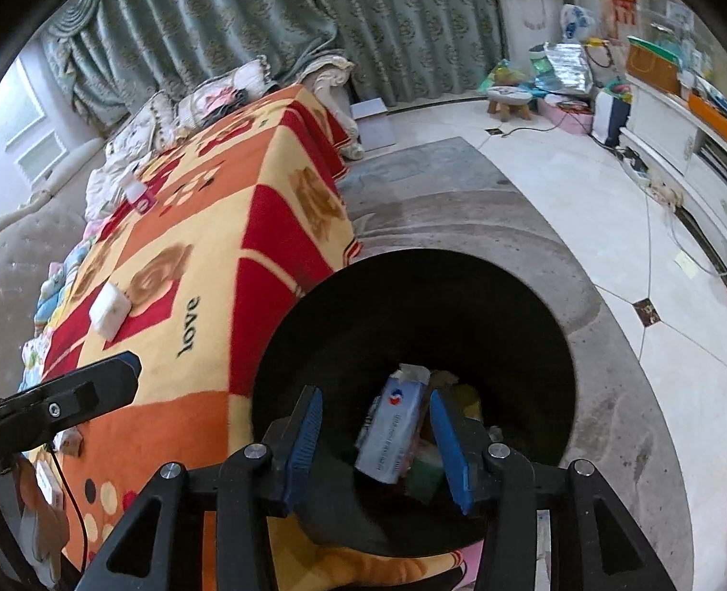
**Locate a grey rug with one point.**
[465, 195]

**From the camera, how far is the surface at [468, 84]? Reply in plain English.**
Estimated at 1664 millimetres.

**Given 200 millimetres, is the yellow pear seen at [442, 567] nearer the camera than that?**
The camera can't see the yellow pear from here.

**Locate a small bottle with one point.**
[139, 193]

**If you stretched a string from the surface at [296, 191] straight to the surface at [207, 98], how long would it be? Reply in plain English.**
My estimate is 1312 millimetres.

**How far is the black round trash bin seen at [551, 325] from where the picture was taken? Reply in plain English.**
The black round trash bin seen at [551, 325] sits about 154 millimetres away.

